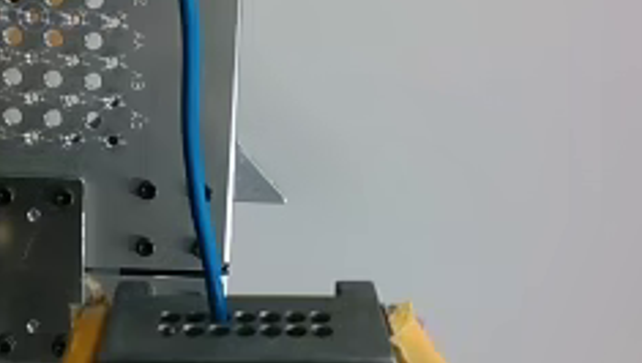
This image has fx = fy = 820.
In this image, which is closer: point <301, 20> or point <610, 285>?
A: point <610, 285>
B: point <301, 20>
B: point <301, 20>

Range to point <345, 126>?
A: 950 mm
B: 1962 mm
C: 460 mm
C: 460 mm

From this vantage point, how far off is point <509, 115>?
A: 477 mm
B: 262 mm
A: 477 mm

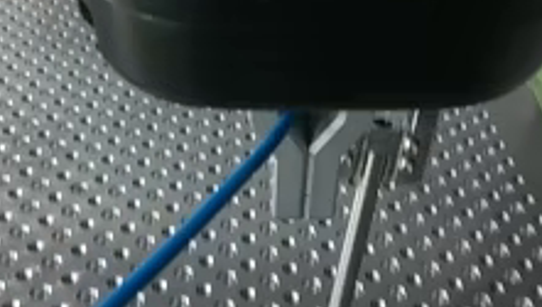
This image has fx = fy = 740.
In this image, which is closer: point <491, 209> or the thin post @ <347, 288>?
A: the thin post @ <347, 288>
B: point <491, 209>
A: the thin post @ <347, 288>

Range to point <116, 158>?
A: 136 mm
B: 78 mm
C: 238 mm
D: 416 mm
D: 416 mm

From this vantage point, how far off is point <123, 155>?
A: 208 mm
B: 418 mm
B: 418 mm

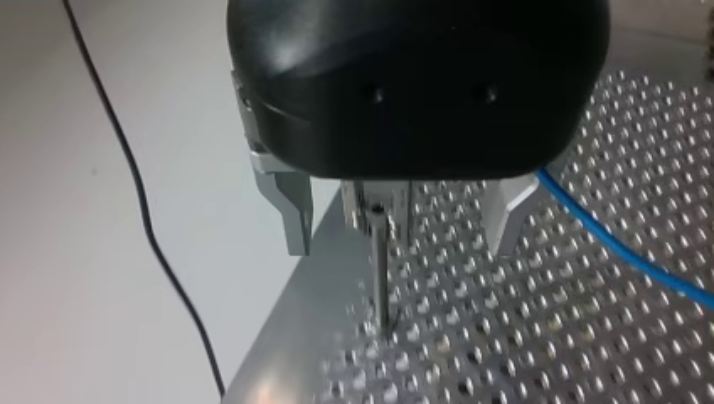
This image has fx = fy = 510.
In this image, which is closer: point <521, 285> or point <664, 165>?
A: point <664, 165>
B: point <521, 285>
B: point <521, 285>

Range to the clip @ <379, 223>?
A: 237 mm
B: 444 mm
A: 237 mm

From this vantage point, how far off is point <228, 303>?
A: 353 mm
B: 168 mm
A: 353 mm

